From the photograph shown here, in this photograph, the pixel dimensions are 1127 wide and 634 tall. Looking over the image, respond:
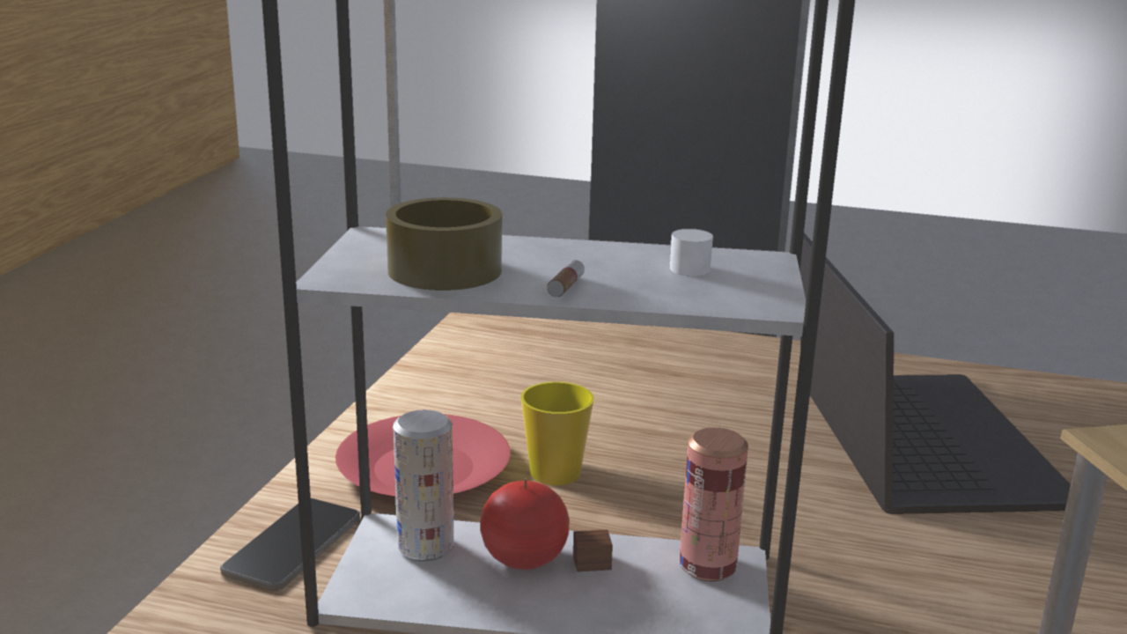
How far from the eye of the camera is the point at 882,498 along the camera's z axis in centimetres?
116.5

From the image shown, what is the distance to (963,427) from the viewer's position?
52.32 inches

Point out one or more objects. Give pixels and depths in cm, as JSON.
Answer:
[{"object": "battery", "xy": [565, 278], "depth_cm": 86.4}, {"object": "cup", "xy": [556, 430], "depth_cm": 117.1}]

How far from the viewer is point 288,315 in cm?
86.8

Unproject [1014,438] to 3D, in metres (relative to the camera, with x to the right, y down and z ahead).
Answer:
(0.519, 0.140, 1.305)

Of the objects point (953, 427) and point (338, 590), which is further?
point (953, 427)

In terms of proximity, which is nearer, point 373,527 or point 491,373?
point 373,527

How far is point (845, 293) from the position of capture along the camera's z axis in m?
1.209

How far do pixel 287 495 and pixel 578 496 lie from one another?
301mm

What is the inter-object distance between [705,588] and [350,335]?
2.804 meters

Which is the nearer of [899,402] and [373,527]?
[373,527]

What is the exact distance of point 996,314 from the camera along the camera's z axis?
13.141 feet

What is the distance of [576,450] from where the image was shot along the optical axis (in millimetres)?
1193

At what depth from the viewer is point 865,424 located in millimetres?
1196

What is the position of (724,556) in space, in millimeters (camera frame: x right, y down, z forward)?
(144, 216, 1020)

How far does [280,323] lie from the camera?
377.3 centimetres

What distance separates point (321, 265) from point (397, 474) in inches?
8.62

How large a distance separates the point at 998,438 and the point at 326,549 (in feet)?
2.505
